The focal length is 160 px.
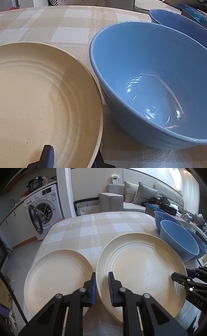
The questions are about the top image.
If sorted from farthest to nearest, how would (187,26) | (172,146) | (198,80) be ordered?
(187,26) → (198,80) → (172,146)

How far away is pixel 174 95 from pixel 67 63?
144 mm

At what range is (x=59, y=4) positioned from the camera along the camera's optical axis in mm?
1534

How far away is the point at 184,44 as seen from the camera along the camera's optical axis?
19.7cm

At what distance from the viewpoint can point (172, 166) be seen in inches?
6.10

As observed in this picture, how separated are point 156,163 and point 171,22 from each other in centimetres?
28.9

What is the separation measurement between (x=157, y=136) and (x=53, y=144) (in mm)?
85

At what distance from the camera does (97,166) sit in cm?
8.7

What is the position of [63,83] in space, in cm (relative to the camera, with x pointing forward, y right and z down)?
(16.4, -4.1, -0.1)

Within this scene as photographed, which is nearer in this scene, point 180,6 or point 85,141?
point 85,141

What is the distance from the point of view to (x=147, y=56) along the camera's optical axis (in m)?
0.211

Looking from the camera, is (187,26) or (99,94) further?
(187,26)

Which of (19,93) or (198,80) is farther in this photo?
(198,80)

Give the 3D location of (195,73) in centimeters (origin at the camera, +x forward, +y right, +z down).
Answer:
(19.0, 12.5, -2.0)

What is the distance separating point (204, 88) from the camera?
0.175m

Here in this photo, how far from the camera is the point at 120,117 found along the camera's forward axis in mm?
124

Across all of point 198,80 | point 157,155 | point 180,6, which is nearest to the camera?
point 157,155

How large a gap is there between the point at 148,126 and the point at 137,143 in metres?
0.087

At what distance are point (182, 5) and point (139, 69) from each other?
28.96 inches

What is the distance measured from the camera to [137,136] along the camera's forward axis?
0.415ft

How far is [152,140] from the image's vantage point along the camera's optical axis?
11.3cm

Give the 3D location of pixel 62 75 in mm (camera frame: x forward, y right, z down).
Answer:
(169, -44, -10)

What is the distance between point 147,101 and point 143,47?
0.230 ft
